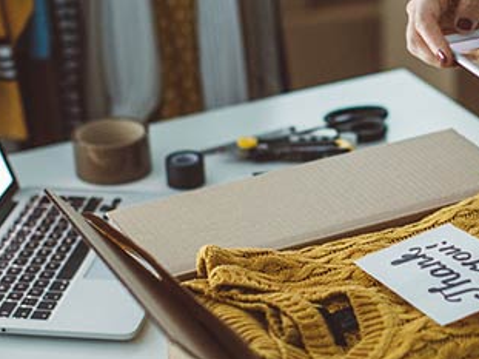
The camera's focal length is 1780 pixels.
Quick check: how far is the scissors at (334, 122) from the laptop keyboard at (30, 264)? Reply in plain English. I get 0.48 m.
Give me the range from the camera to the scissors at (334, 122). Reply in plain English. Maybe 2.18 m.
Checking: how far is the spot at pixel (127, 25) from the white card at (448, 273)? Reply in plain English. Somewhere around 1.33 m.
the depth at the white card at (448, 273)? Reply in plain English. Its depth is about 1.60 m.
